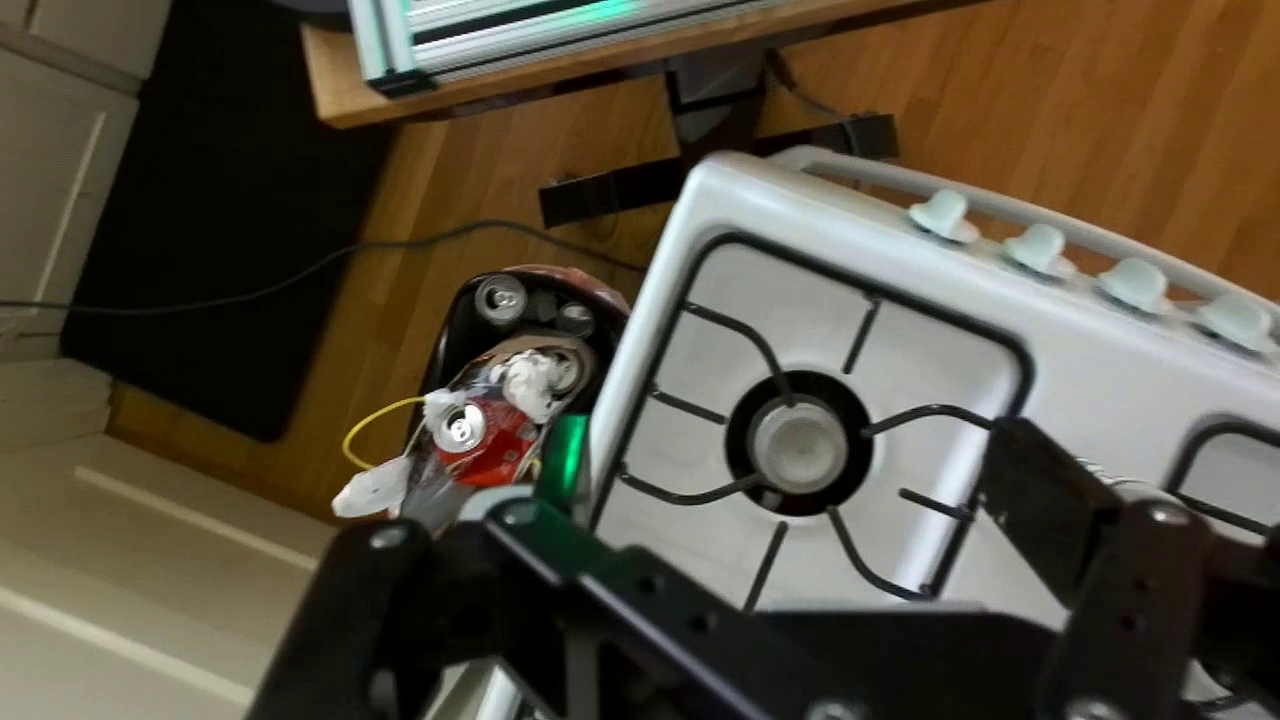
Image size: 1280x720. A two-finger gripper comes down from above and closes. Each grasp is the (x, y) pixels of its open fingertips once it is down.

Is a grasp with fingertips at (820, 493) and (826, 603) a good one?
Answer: No

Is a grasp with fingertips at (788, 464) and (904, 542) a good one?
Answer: No

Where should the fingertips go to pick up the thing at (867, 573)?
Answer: [[843, 568], [875, 541]]

